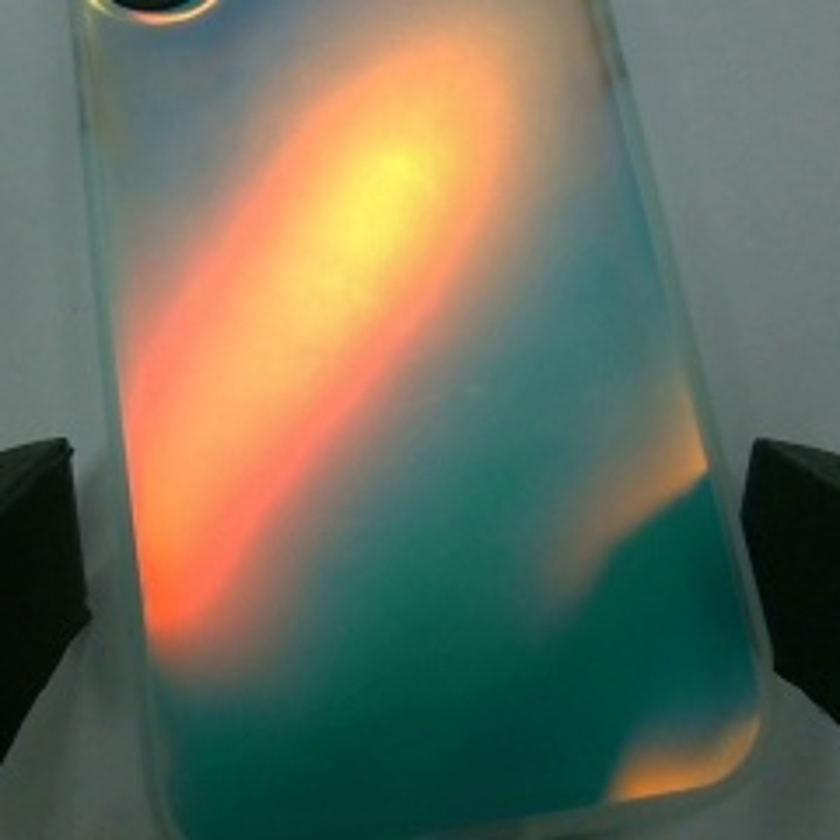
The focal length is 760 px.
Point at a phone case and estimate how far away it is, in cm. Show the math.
Position in the image: (407, 421)
Endpoints: (122, 436), (694, 357)
Size in the image = sqrt((694 - 122)^2 + (436 - 357)^2) = 577 px
Physical size: about 8.0 cm
Distance from the camera = focal length * physical size / size in the image = 760 * 8.0 / 577 = 10.5 cm
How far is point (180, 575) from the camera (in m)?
0.089
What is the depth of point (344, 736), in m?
0.085
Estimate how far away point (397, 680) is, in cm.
8.7
